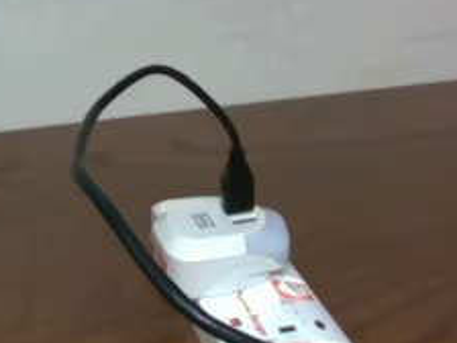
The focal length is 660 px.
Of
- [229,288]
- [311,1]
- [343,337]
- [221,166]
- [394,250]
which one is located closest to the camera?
[343,337]

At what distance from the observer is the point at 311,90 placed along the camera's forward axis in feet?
2.185

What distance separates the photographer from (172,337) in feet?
1.153

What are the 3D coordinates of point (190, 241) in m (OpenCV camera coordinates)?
(-0.020, 0.036, 0.339)

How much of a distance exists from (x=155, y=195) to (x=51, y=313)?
14.8cm

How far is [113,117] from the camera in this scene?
615 mm

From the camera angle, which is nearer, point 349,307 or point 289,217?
point 349,307

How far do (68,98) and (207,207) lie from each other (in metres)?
0.269

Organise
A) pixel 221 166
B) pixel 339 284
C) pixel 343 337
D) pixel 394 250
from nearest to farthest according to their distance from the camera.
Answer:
pixel 343 337
pixel 339 284
pixel 394 250
pixel 221 166

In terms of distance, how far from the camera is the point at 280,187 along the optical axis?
50.1 centimetres

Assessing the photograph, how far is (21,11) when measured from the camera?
53.8 cm

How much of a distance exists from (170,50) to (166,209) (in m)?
0.258

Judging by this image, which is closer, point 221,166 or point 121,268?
point 121,268

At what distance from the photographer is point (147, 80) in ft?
2.024

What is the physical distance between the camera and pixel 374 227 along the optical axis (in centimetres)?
45.7

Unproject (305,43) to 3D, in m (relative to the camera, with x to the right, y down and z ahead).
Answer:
(0.064, -0.114, 0.642)

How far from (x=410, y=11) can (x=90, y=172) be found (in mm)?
336

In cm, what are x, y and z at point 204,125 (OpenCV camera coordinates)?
(-2.3, -4.0, 59.8)

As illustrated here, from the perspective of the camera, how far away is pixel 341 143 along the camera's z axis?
0.570 metres

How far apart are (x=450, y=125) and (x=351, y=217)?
17.8 cm

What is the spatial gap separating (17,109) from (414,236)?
13.28 inches

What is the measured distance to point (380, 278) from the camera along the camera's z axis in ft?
1.335

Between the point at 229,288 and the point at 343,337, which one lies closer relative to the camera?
the point at 343,337
